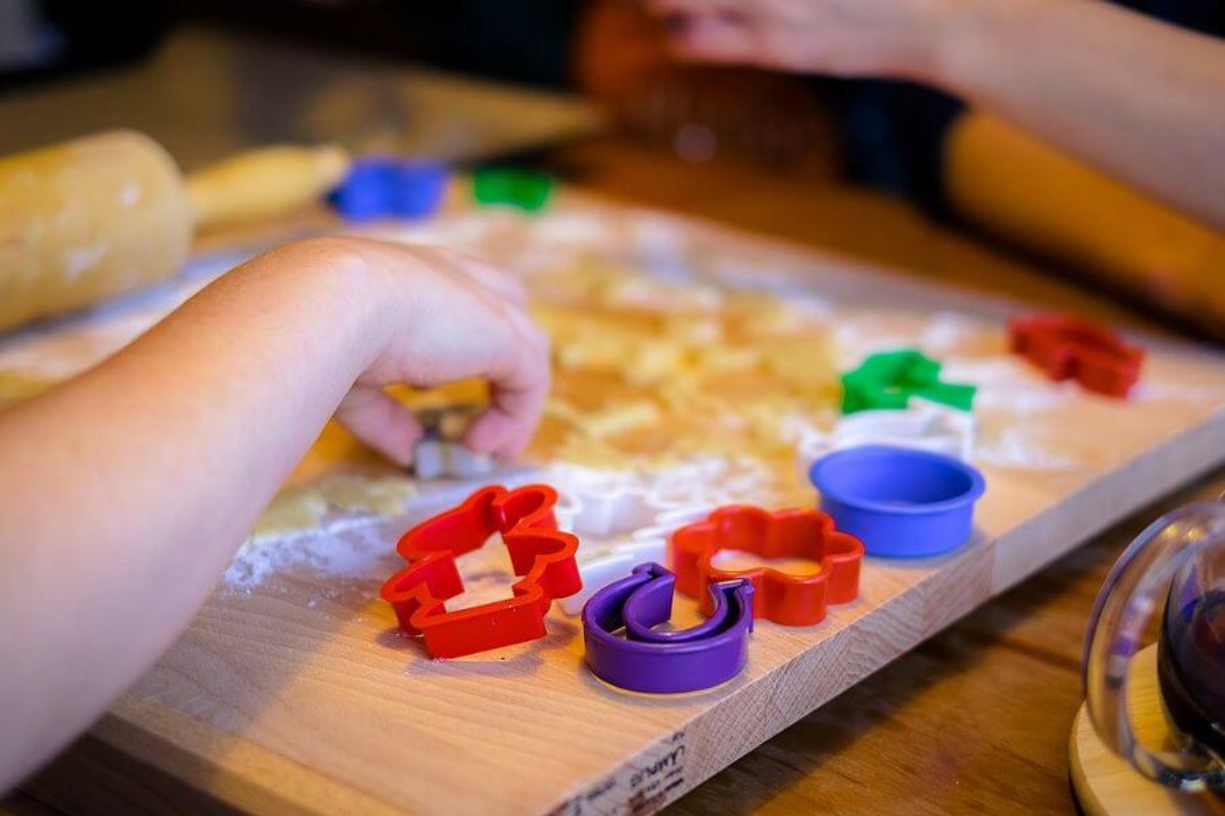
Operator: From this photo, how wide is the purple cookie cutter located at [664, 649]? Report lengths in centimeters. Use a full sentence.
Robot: The estimated width of the purple cookie cutter located at [664, 649] is 5.5 cm.
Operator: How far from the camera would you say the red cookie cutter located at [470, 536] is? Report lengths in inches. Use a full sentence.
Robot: From the lens, the red cookie cutter located at [470, 536] is about 30.2 in away.
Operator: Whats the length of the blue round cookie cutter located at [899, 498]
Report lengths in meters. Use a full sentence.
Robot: The longest side of the blue round cookie cutter located at [899, 498] is approximately 0.064 m.
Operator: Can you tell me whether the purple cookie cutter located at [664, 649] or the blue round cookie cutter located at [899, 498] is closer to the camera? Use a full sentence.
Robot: Of the purple cookie cutter located at [664, 649] and the blue round cookie cutter located at [899, 498], the camera is closer to the purple cookie cutter.
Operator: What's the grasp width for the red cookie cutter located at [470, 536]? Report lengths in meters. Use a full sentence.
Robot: The real-world width of the red cookie cutter located at [470, 536] is close to 0.064 m.
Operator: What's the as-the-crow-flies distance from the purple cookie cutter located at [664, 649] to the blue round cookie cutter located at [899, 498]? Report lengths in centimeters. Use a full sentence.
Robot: The actual distance between the purple cookie cutter located at [664, 649] and the blue round cookie cutter located at [899, 498] is close to 16.5 cm.
